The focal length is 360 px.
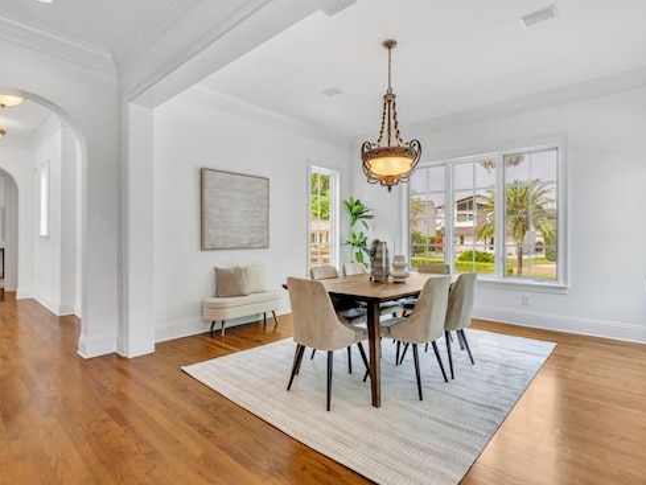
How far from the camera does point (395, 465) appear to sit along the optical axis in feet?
6.01

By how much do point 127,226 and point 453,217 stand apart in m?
4.13

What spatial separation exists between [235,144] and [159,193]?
1.22 m

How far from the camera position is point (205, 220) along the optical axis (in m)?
4.41

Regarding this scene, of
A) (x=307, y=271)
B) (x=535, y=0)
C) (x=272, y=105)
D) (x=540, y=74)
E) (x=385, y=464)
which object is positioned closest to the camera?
(x=385, y=464)

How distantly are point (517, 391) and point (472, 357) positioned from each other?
0.57m

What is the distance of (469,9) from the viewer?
8.68 ft

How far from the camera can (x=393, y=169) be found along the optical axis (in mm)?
3287

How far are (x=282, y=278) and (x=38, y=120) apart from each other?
4.30 meters

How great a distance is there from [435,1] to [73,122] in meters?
3.26

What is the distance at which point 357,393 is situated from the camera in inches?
106

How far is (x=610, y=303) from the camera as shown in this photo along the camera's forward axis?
156 inches

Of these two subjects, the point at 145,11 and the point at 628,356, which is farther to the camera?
the point at 628,356

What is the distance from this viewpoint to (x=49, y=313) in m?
5.41

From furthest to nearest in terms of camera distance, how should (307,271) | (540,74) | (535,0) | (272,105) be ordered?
(307,271) > (272,105) > (540,74) > (535,0)

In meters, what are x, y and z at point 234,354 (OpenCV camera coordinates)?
(-0.85, 1.08, 3.56)

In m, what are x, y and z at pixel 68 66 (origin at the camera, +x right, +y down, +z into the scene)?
(-2.26, -1.56, 3.30)

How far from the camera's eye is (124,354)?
3.53m

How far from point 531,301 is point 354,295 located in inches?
121

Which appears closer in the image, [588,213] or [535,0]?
[535,0]

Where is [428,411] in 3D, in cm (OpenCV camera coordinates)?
(70, 112, 240)

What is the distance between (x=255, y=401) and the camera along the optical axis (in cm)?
258

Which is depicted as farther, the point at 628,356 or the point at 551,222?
the point at 551,222
